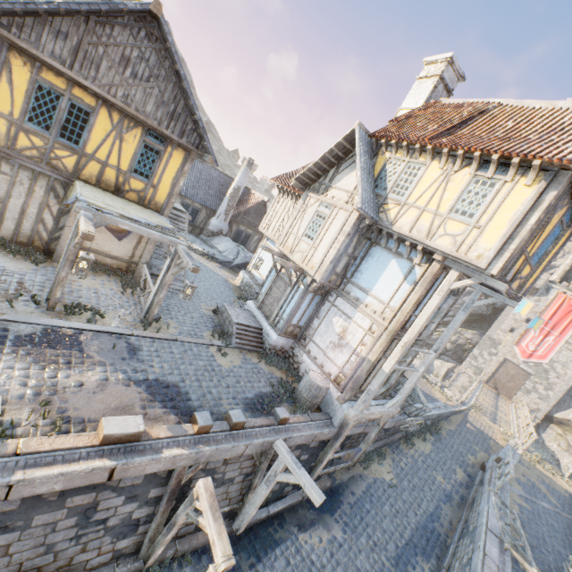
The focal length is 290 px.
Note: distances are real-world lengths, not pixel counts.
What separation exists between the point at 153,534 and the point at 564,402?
43257mm

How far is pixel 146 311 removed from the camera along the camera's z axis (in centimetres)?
1017

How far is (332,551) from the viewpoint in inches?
366

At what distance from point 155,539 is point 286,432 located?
13.0 ft

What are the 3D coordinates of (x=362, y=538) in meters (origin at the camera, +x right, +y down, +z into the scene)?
(2.69, 8.88, 10.05)

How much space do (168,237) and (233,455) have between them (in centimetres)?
682

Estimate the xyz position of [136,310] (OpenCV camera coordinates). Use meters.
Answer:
(-5.41, 0.89, 10.34)

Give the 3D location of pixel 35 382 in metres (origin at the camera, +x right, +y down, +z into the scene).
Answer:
(-5.25, 2.03, 5.99)

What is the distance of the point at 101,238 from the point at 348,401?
11.2m

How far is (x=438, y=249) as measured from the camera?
28.8 ft

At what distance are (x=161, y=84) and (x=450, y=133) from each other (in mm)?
10067

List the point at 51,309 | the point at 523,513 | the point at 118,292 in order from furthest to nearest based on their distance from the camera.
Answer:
the point at 523,513, the point at 118,292, the point at 51,309

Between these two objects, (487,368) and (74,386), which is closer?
(74,386)

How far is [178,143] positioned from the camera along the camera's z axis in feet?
35.9

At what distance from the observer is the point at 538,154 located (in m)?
7.33

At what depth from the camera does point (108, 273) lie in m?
11.5

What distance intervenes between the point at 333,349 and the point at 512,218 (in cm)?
704

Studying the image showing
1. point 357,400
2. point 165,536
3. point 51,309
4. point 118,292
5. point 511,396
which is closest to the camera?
point 165,536

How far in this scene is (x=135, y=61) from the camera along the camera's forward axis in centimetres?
905

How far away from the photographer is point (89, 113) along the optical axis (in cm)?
927

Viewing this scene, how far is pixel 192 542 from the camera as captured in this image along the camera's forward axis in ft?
24.6

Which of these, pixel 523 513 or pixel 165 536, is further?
pixel 523 513

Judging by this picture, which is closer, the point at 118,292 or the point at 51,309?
the point at 51,309
